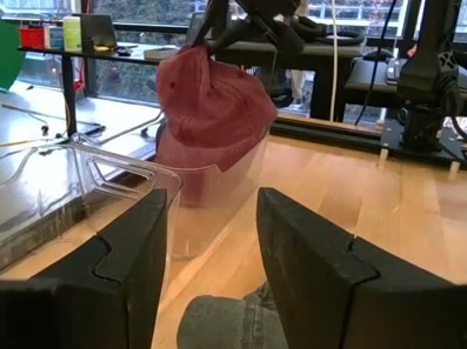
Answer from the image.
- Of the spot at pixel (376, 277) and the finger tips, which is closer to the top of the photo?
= the finger tips
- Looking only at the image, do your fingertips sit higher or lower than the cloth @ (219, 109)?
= lower
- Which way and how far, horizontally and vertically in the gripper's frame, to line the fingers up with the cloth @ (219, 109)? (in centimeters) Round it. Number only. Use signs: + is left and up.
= (-4, -6)
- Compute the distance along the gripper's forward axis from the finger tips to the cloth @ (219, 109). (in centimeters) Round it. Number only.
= 34
